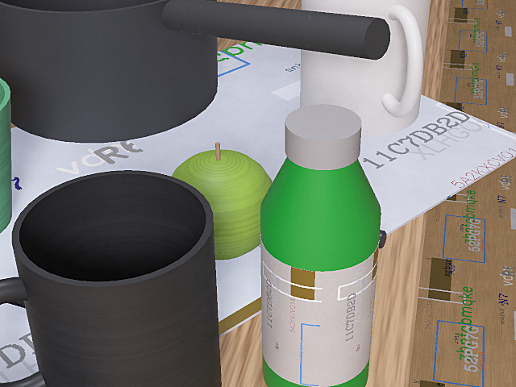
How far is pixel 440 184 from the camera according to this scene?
54.5 cm

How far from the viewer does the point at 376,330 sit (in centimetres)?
43.6

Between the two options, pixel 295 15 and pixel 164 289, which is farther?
pixel 295 15

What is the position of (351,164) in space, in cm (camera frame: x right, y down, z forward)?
(3.7, -1.1, 34.0)

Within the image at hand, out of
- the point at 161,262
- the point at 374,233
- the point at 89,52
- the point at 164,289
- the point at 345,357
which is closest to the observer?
the point at 164,289

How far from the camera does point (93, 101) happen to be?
0.575 m

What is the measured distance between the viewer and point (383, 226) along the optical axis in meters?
0.507

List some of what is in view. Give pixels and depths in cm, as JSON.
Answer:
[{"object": "mug", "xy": [372, 77], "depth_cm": 57.1}]

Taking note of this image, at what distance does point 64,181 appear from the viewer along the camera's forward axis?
0.554m

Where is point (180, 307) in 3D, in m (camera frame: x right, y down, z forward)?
(-0.031, 0.045, 0.339)

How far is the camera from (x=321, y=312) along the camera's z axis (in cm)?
35.9

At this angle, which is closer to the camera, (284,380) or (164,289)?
(164,289)

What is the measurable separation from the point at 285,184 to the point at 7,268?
207 millimetres

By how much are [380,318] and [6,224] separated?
22.7 centimetres

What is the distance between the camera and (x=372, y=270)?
14.28 inches

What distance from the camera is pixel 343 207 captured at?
0.339 metres

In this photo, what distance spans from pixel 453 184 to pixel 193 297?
255 millimetres

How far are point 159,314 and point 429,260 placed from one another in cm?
171.3
